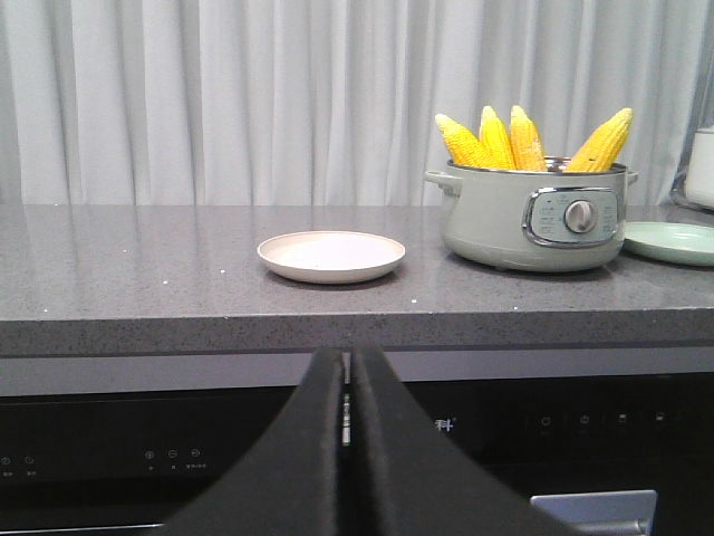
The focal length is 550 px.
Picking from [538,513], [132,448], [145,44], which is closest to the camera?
[538,513]

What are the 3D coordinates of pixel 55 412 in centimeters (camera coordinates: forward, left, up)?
(58.0, 30.6, -17.6)

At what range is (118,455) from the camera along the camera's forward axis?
600 mm

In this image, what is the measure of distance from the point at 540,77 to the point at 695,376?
725 mm

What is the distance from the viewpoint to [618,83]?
1.194 metres

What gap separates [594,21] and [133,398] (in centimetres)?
110.2

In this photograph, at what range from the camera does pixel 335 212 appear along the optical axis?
1.105m

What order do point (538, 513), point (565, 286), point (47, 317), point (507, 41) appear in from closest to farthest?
point (538, 513), point (47, 317), point (565, 286), point (507, 41)

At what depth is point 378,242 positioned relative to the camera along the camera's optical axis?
78.2 centimetres

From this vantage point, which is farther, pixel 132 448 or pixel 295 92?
pixel 295 92

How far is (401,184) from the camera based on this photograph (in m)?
1.189

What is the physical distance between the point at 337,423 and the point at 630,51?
1.313m

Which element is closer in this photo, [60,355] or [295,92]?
[60,355]

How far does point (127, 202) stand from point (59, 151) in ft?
0.536

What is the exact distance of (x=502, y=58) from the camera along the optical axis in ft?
3.806

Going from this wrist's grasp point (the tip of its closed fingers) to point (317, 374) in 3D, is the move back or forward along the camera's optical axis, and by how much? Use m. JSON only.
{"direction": "back", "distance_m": 0.018}

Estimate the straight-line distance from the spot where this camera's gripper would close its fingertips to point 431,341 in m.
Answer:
0.487

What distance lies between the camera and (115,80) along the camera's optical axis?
1102 millimetres

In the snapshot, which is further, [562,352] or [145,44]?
[145,44]

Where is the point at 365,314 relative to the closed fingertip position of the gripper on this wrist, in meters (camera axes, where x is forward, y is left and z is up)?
(0.462, -0.018, -0.044)

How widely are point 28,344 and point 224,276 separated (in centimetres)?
22.4

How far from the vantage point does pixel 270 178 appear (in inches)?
46.33

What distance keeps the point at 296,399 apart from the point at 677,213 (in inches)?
49.49

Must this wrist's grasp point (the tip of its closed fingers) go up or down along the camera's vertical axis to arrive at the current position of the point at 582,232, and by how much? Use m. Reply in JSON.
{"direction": "up", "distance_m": 0.044}

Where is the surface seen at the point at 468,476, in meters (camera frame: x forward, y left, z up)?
(0.071, -0.015, -0.030)

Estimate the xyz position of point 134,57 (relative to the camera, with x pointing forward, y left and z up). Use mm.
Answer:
(1103, 424, 371)

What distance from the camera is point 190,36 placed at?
43.26 inches
